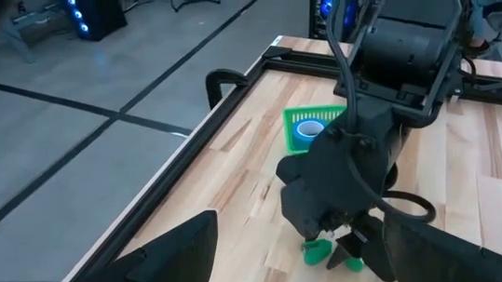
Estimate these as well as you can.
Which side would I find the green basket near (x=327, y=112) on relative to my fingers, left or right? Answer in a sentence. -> To center on the green basket, the arm must translate right.
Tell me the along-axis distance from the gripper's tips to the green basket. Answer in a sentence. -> In the gripper's forward direction, the gap from the tips to the green basket measures 43.0 cm.
